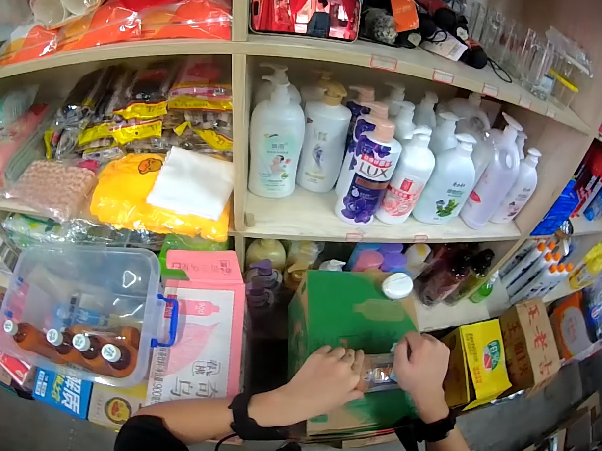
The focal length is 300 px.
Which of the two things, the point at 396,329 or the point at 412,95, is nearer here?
the point at 396,329

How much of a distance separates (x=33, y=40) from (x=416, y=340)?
78.1 centimetres

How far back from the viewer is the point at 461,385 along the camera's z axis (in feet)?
2.608

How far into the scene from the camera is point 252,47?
12.54 inches

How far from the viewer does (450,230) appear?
0.699m

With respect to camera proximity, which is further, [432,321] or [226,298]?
[432,321]

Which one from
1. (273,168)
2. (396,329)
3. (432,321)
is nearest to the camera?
(396,329)

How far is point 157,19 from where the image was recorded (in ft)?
0.975

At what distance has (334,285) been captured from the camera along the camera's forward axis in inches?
21.97

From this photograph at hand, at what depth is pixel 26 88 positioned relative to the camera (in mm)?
517

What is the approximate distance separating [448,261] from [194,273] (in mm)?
753

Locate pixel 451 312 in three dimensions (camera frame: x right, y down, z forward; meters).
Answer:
(0.593, 0.347, 1.045)

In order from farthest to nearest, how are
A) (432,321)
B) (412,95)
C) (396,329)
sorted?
(432,321), (412,95), (396,329)

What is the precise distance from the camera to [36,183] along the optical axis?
1.713ft

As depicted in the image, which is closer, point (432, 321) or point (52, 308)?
point (52, 308)

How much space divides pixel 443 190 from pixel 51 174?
0.915 metres

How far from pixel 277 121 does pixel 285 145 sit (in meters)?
0.055

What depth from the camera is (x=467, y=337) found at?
870 mm

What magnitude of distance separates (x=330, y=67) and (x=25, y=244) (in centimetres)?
94.9

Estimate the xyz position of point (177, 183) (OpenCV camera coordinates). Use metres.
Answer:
(-0.244, -0.081, 0.560)

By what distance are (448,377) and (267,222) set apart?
82.4 centimetres

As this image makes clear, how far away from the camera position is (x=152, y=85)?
53.5 centimetres

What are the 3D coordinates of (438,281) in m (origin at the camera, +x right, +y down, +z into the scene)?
(0.445, 0.187, 0.892)
